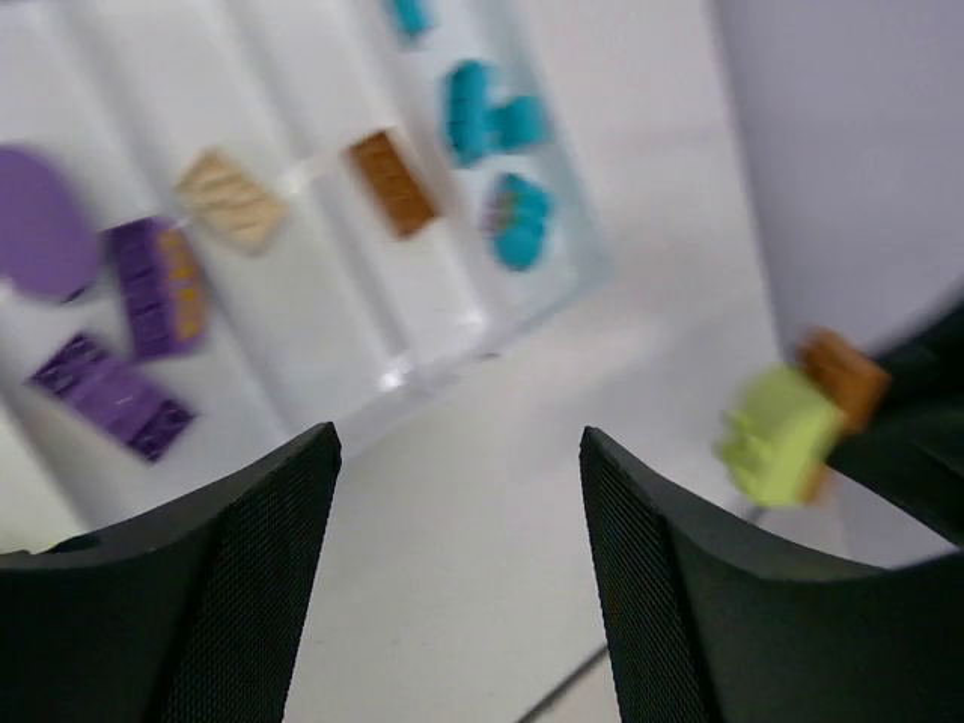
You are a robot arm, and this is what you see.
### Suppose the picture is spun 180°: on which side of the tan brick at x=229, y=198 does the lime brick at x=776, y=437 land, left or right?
left

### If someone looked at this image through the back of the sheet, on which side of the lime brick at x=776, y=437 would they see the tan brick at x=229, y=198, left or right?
right

